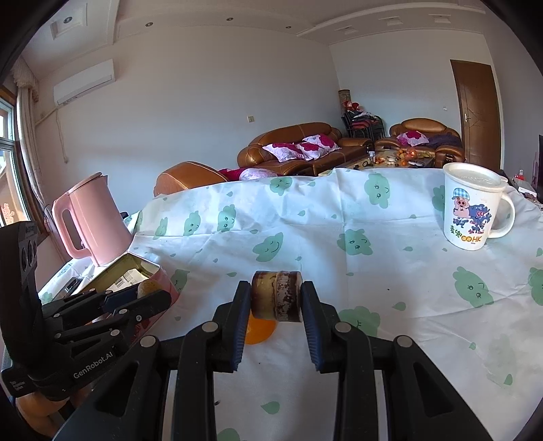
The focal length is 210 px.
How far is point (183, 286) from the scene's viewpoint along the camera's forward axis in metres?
0.26

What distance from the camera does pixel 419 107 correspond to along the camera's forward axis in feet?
8.54

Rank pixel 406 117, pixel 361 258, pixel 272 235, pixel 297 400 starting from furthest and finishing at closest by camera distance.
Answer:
pixel 406 117 > pixel 272 235 > pixel 361 258 > pixel 297 400

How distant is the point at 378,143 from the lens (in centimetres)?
288.0

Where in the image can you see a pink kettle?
(92, 221)

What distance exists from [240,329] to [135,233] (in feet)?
1.81

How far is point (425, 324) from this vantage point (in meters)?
0.14

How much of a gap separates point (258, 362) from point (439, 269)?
0.22 metres

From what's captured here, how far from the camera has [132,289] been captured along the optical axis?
6.15 inches

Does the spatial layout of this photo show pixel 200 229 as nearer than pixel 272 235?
No

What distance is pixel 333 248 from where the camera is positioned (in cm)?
26.3

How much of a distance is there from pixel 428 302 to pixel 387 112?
173.75 inches

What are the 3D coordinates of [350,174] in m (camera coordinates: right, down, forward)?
(0.135, -0.105, 0.338)

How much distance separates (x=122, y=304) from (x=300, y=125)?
3.44 meters

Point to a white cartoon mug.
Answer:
(472, 207)

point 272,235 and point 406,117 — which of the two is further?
point 406,117

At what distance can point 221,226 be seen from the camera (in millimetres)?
398

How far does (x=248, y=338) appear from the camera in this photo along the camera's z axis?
0.519 ft

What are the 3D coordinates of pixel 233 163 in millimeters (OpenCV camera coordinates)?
(-552, -964, 2700)
